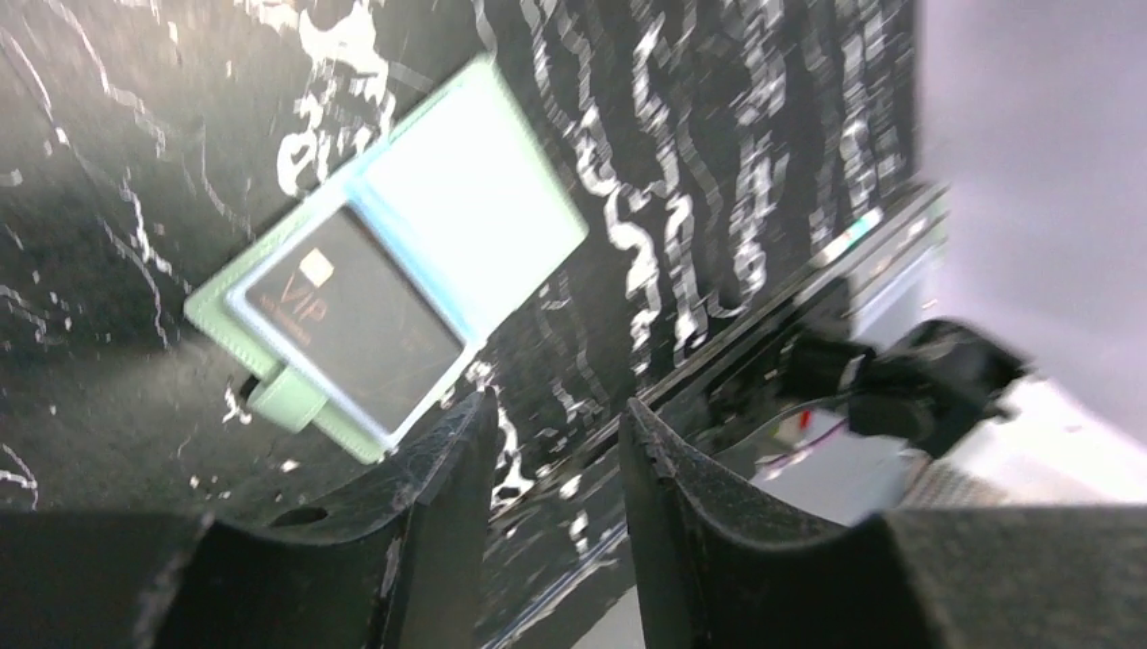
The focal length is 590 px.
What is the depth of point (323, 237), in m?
0.221
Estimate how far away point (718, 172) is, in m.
0.376
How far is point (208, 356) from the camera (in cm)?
21.7
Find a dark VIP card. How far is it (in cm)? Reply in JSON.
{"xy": [336, 298], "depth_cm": 22.8}
